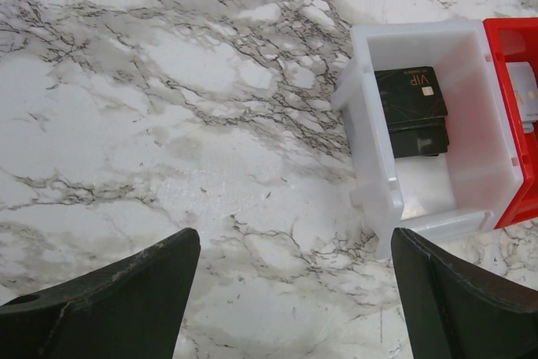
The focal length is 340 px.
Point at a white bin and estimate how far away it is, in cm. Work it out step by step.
Position in the image: (474, 118)
Edge pixels: (394, 25), (450, 239)
Span in the image = sqrt((450 - 394)**2 + (239 - 25)**2) = 221 px
True span ~ 18.4 cm
Distance = focal length * true span / span in the image = 340 * 18.4 / 221 = 28.3 cm
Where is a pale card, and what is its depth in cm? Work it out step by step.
Position in the image: (525, 92)
Edge pixels: (518, 62), (534, 121)
Span in the image = sqrt((534 - 518)**2 + (121 - 62)**2) = 61 px
True span ~ 6.5 cm
Distance = focal length * true span / span in the image = 340 * 6.5 / 61 = 36.2 cm
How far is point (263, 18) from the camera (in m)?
0.32
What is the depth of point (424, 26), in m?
0.27
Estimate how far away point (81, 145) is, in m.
0.27
